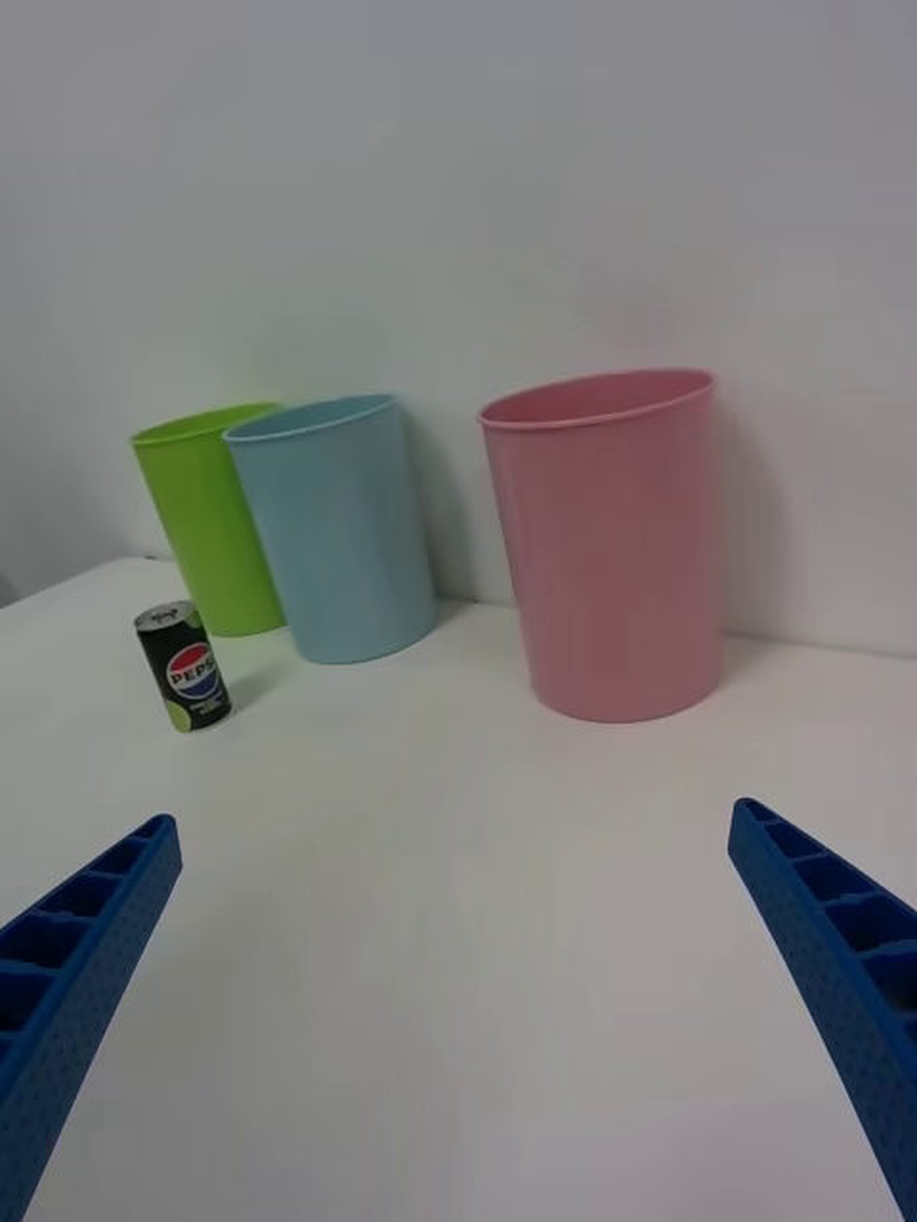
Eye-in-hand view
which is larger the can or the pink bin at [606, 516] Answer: The pink bin
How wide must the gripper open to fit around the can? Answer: 4.7 centimeters
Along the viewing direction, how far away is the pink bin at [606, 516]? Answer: 44.3 centimeters
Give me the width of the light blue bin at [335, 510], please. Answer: 14.0 centimeters
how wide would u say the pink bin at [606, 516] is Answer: 13.2 centimeters
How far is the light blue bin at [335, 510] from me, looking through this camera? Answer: 61.7 centimeters
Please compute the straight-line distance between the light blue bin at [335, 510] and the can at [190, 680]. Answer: 18.1 centimeters
